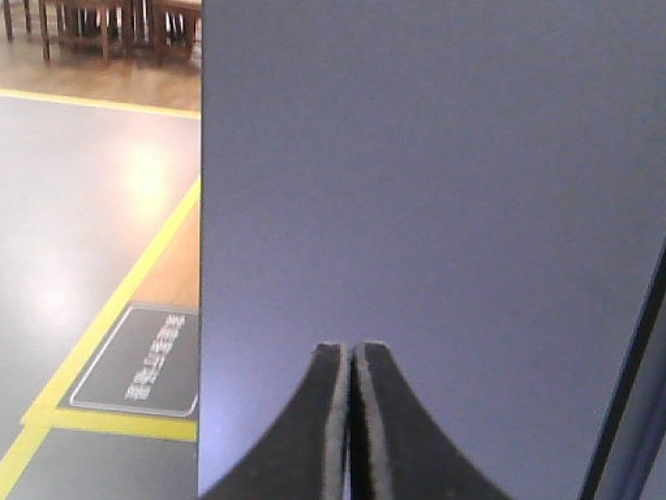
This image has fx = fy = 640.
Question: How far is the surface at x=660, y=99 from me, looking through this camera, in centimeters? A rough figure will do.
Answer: 46 centimeters

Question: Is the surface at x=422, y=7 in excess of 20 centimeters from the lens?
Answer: Yes

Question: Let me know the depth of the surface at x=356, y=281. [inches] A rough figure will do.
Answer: 21 inches

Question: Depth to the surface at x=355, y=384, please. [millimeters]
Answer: 101 millimeters

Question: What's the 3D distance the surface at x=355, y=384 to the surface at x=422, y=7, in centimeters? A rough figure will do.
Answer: 40 centimeters

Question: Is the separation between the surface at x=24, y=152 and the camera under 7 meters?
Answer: Yes

